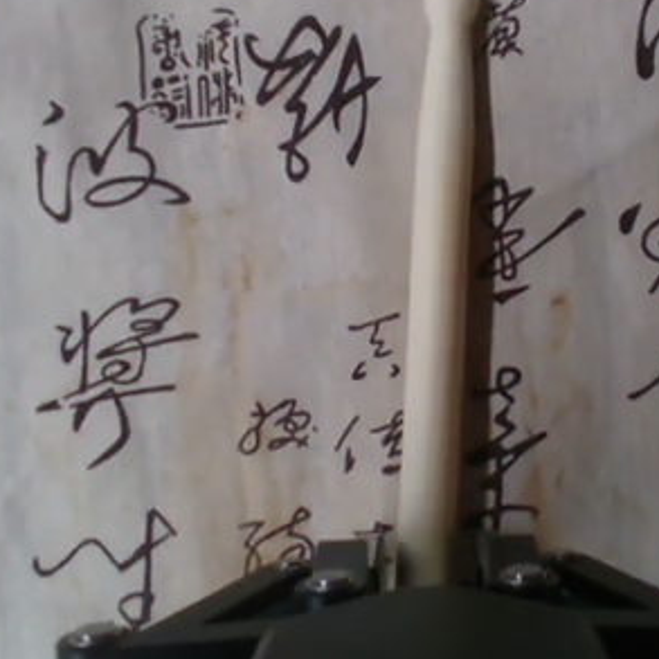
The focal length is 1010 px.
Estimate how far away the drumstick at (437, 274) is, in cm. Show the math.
Real size: about 1.5 cm
Edge pixels: (411, 274), (467, 276)
Apparent size = sqrt((467 - 411)^2 + (276 - 274)^2) = 56 px
Depth = focal length * real size / apparent size = 1010 * 1.5 / 56 = 27.1 cm
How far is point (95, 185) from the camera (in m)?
0.269
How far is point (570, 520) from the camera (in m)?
0.264
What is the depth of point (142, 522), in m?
0.268
